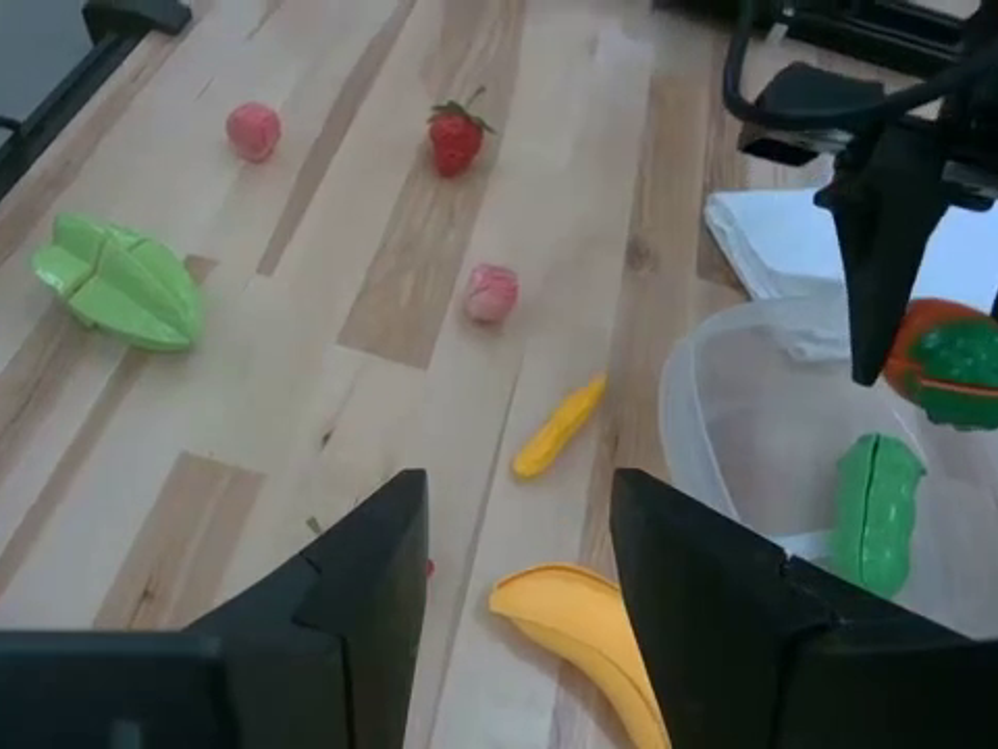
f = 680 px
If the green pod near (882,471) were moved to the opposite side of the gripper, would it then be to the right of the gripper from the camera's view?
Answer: No
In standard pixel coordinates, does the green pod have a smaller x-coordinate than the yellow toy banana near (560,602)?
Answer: No
